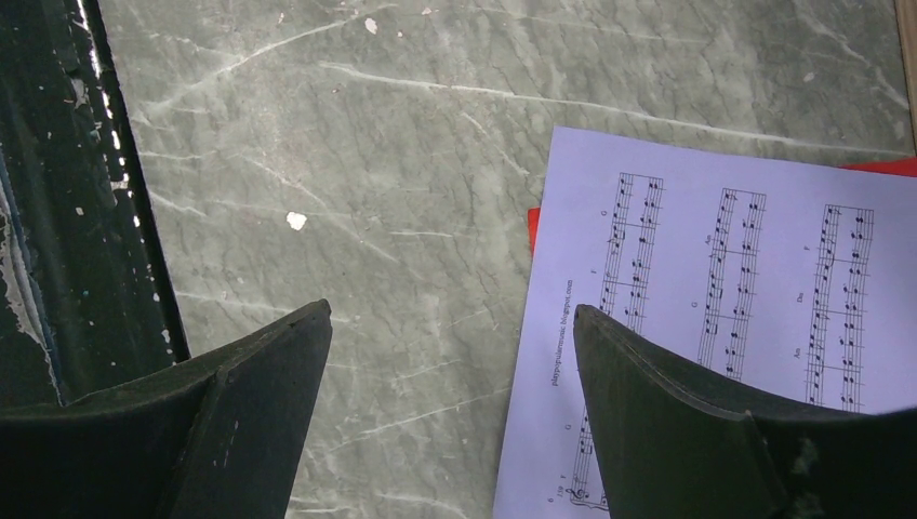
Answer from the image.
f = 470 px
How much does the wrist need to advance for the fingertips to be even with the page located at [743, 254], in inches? Roughly 3 in.
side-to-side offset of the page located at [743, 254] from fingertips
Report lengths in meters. 0.15 m to the right.
